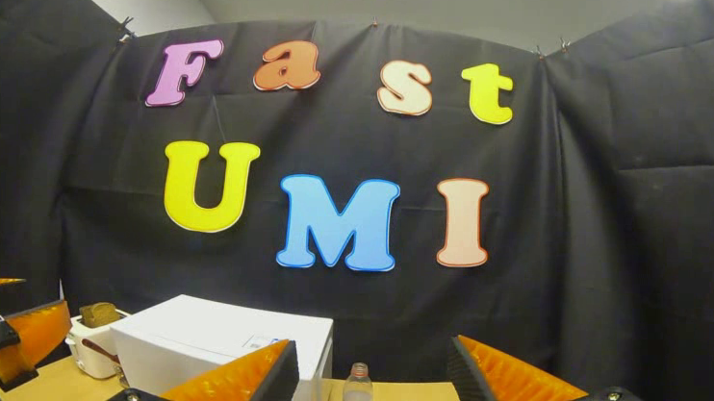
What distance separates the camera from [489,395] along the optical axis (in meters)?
0.08

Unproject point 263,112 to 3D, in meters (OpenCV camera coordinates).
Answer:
(-0.312, -0.334, 0.953)

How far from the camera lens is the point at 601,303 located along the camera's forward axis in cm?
59.6

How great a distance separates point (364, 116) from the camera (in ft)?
3.17

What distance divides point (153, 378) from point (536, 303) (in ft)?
3.57

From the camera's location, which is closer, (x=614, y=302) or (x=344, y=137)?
(x=614, y=302)

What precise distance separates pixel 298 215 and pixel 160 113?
2.239 feet

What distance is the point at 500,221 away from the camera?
91.4 cm

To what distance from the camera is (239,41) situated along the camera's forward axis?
994 millimetres

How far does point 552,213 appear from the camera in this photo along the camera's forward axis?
2.894 feet

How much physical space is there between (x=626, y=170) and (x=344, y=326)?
968mm

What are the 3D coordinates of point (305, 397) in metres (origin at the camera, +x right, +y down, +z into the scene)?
(-0.087, 0.352, 0.391)

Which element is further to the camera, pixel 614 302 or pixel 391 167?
pixel 391 167

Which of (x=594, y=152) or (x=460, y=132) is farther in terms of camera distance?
(x=460, y=132)

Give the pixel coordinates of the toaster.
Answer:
(91, 344)

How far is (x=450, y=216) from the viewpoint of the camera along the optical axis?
35.77 inches

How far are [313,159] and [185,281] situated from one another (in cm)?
60.7

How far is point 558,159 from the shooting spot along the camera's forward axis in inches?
35.70

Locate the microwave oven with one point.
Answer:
(225, 358)
